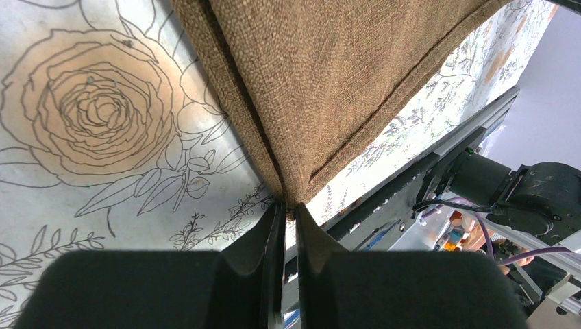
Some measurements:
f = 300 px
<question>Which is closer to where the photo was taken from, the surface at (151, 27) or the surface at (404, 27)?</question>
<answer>The surface at (151, 27) is closest.</answer>
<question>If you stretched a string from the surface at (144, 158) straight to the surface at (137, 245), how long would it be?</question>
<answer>roughly 34 mm</answer>
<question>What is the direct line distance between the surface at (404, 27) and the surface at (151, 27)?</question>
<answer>Around 124 mm, point to point.</answer>
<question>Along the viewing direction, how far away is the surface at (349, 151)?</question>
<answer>Estimated at 167 mm.</answer>
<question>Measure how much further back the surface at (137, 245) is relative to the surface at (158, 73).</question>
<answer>22 mm farther.</answer>
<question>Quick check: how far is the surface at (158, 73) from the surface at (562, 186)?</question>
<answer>418 mm or so.</answer>
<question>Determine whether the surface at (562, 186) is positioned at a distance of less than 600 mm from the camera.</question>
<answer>Yes</answer>
